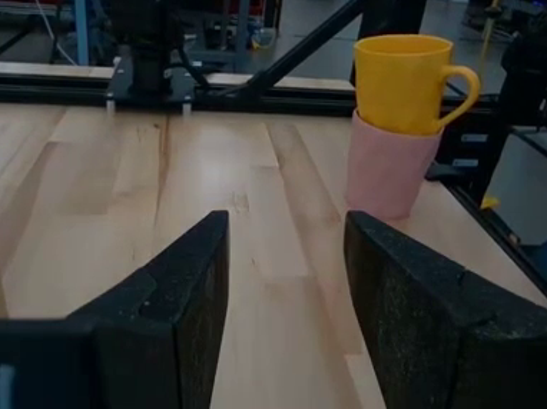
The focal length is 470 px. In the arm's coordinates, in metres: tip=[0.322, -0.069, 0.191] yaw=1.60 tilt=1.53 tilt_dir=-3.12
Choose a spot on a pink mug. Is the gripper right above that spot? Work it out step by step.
Pink mug: at (390, 166)
Going straight down, the gripper lands: below the picture
Offset right in the picture ≈ 0.135 m
Offset up in the picture ≈ 0.320 m
Picture right, in the arm's axes = (cos(yaw), sin(yaw)) = (cos(1.60), sin(1.60)) = (-0.029, 1.000)
Picture up, in the arm's axes = (-sin(yaw), cos(yaw)) = (-1.000, -0.029)
Move = offset right × picture right + offset up × picture up = 0.135 × (-0.029, 1.000) + 0.320 × (-1.000, -0.029) = (-0.324, 0.126) m
Goal = tip + move = (0.322, -0.069) + (-0.324, 0.126) = (-0.002, 0.057) m
Length of the move = √((-0.324)² + 0.126²) = 0.348 m
Lined up (within 0.02 m)? 0.348 ≥ 0.02, so no
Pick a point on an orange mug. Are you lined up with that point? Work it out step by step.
Orange mug: at (407, 80)
Going straight down, the gripper lands: below the picture
Offset right in the picture ≈ 0.131 m
Offset up in the picture ≈ 0.314 m
Picture right, in the arm's axes = (cos(yaw), sin(yaw)) = (cos(1.60), sin(1.60)) = (-0.029, 1.000)
Picture up, in the arm's axes = (-sin(yaw), cos(yaw)) = (-1.000, -0.029)
Move = offset right × picture right + offset up × picture up = 0.131 × (-0.029, 1.000) + 0.314 × (-1.000, -0.029) = (-0.318, 0.122) m
Goal = tip + move = (0.322, -0.069) + (-0.318, 0.122) = (0.004, 0.053) m
Length of the move = √((-0.318)² + 0.122²) = 0.341 m
Lined up (within 0.02 m)? 0.341 ≥ 0.02, so no
